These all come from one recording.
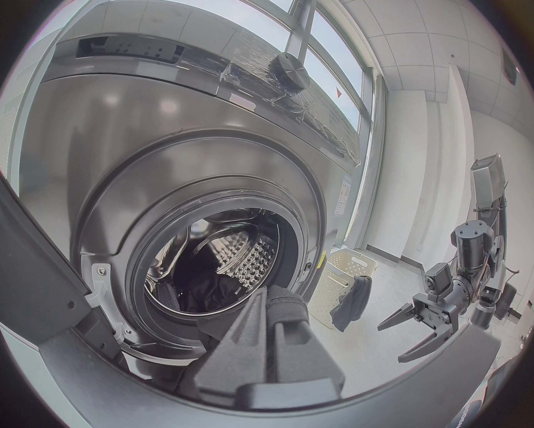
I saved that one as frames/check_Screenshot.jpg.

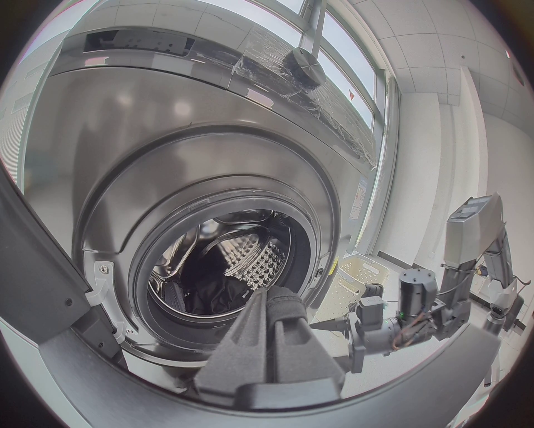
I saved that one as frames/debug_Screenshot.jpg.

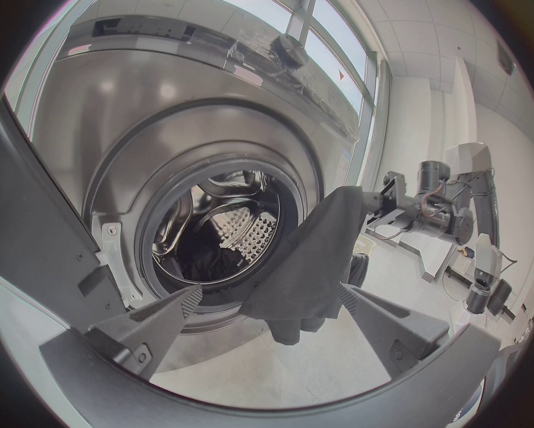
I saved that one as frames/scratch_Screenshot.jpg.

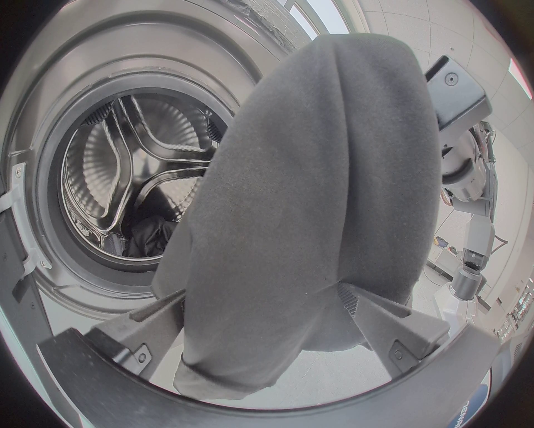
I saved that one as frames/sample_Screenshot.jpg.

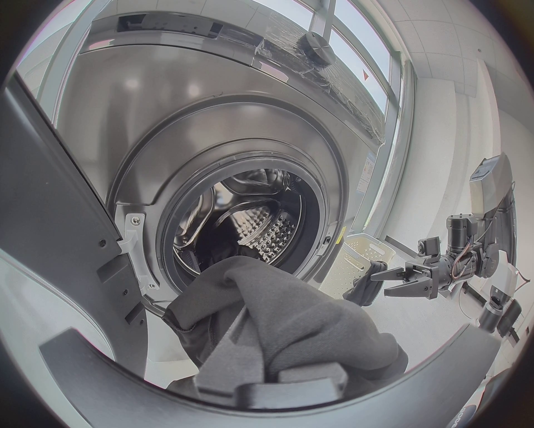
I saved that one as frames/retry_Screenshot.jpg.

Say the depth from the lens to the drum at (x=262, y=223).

61.5 centimetres

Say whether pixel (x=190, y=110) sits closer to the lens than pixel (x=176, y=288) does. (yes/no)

Yes

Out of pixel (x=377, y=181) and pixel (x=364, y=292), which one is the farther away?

Pixel (x=377, y=181)

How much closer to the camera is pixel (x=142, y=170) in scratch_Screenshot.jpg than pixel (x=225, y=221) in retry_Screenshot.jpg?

39.4 centimetres

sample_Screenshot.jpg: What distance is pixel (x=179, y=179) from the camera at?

42.2 centimetres

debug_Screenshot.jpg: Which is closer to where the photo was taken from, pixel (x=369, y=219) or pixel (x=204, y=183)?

Pixel (x=204, y=183)

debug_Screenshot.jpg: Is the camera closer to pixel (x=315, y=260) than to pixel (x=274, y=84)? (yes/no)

No

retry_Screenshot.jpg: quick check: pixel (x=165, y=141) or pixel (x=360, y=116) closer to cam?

Pixel (x=165, y=141)

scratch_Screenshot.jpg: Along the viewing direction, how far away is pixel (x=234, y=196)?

52.7 centimetres

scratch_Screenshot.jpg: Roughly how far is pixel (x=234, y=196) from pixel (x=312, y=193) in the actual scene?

30.9 centimetres

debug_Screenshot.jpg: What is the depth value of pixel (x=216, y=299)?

34.1 centimetres

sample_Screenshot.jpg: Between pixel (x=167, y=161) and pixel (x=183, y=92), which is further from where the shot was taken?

Pixel (x=167, y=161)

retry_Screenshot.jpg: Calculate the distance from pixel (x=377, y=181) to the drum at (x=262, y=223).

187.5 centimetres

